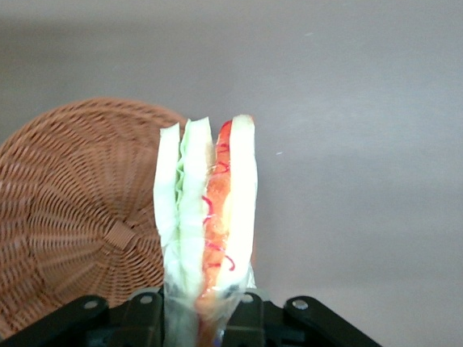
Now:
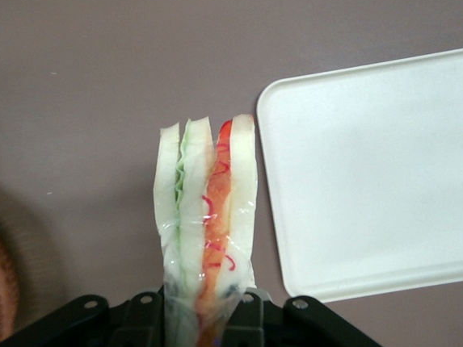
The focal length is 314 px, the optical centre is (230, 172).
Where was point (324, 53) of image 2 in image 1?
out of view
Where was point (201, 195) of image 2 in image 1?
moved
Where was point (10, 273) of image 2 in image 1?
hidden
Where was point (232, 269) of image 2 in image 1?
moved
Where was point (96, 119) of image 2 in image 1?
[340, 85]
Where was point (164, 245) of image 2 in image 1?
moved
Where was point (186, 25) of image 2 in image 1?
[445, 8]
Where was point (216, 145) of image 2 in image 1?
moved
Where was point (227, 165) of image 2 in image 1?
moved
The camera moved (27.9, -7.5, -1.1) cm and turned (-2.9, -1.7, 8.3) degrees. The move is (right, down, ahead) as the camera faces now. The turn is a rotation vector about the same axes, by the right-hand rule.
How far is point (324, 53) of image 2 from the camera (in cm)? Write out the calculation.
Match in image 1: out of view, so can't triangulate
Depth ≈ 35.7 cm
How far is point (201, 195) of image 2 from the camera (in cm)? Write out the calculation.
Match in image 1: it moved, so can't triangulate
Depth ≈ 14.5 cm
